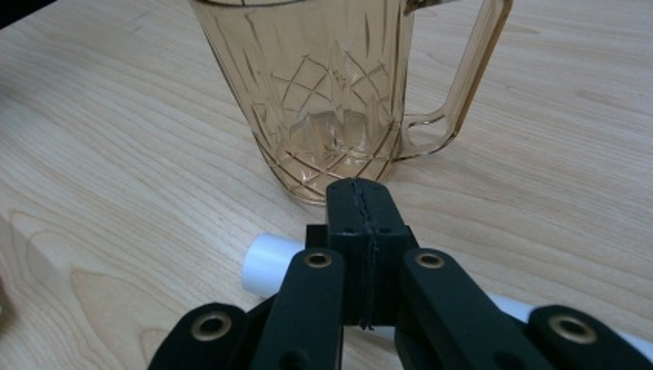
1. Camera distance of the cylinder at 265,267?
~127 millimetres
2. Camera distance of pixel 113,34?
~317 millimetres
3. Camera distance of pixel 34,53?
~317 millimetres
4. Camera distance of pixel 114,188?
~195 millimetres
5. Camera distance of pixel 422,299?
~61 millimetres
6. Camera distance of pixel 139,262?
~163 millimetres
